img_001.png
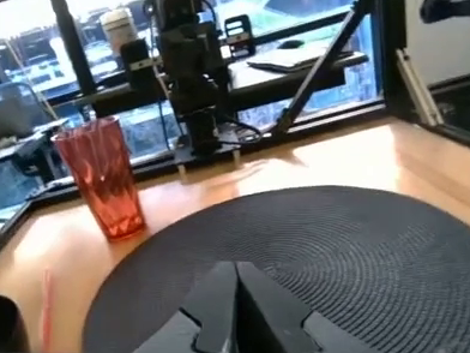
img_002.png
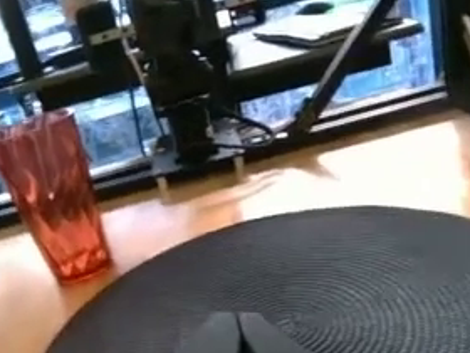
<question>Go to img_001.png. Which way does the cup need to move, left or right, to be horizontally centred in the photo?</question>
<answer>Right.</answer>
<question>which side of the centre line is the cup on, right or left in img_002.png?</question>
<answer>Left.</answer>
